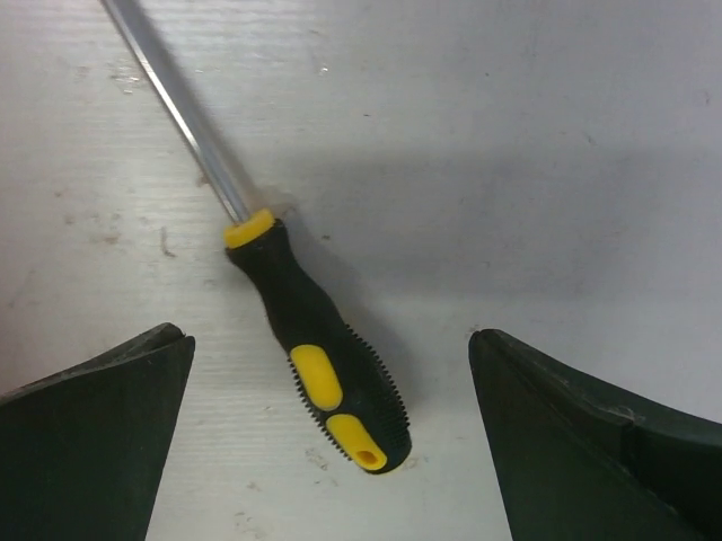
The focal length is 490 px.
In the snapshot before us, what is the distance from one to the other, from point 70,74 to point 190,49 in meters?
0.04

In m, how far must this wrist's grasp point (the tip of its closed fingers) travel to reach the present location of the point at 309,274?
0.03

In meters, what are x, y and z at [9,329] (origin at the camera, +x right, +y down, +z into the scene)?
(-0.132, 0.022, 0.176)

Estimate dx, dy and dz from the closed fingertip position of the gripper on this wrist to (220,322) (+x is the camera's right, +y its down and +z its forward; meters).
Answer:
(-0.041, 0.001, 0.028)

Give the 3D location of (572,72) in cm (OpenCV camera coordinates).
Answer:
(5.9, -5.5, 13.9)

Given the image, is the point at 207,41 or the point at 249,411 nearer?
the point at 207,41

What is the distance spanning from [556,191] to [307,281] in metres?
0.08

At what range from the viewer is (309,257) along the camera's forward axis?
165 millimetres

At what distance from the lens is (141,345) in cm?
11.4

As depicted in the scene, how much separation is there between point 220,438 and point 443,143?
0.488ft

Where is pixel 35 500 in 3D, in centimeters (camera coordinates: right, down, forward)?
(-4.8, 3.4, 7.0)

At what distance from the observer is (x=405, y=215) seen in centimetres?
15.9

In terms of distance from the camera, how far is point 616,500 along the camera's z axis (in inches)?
2.84

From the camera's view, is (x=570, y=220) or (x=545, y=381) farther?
(x=570, y=220)

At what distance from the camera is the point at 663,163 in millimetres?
152

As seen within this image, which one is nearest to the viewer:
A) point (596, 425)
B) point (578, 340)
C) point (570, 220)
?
point (596, 425)

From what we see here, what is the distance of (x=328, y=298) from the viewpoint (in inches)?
6.28

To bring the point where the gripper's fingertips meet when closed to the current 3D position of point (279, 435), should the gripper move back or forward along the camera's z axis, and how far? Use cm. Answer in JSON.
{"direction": "forward", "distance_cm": 5.4}

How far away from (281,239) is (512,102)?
0.258 ft

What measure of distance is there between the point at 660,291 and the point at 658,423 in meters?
0.12

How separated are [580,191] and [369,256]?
6.9cm

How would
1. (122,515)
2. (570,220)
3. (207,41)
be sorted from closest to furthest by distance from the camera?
(122,515), (207,41), (570,220)

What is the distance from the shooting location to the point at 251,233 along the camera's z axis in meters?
0.14

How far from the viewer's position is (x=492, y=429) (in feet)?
0.42

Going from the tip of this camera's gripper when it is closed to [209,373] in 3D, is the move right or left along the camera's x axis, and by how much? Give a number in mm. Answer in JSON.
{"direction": "left", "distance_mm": 49}

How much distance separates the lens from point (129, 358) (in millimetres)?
103

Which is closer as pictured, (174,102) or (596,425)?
(596,425)
